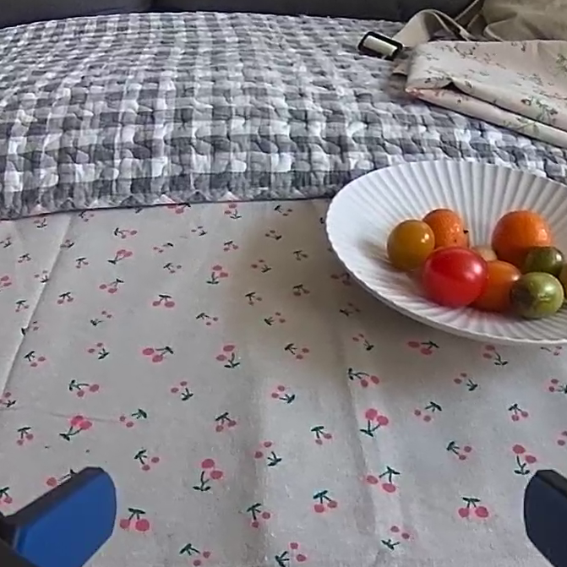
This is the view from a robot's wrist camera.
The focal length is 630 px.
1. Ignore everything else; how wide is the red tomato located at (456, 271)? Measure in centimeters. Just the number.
3.9
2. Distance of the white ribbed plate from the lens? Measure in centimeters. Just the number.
46.3
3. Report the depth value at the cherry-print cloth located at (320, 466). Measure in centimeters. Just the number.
29.6
